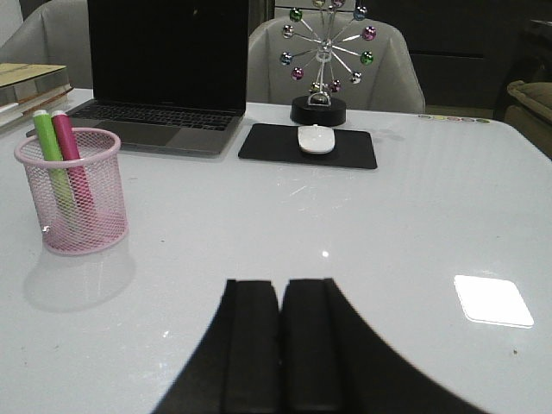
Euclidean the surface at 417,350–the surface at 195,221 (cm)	26.3
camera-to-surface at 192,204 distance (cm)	50.7
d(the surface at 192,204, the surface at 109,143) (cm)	12.0
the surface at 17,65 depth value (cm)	81.8
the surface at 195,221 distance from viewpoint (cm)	47.4
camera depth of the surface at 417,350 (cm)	32.6
